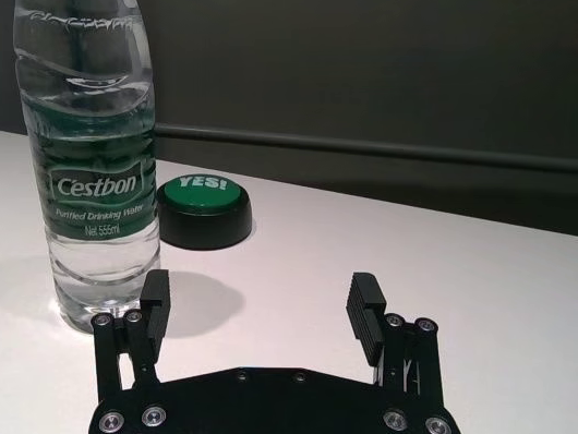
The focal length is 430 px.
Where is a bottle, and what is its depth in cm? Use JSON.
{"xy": [93, 160], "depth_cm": 20.3}
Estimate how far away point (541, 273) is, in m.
0.339
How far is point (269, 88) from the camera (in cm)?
88.4
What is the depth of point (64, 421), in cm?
20.7
